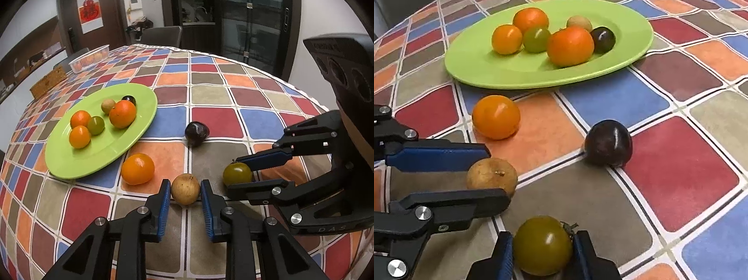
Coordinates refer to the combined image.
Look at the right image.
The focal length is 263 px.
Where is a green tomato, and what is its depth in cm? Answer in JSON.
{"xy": [542, 245], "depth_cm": 11.0}
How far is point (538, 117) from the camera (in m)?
0.190
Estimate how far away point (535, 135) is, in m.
0.180
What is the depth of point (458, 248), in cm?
13.7
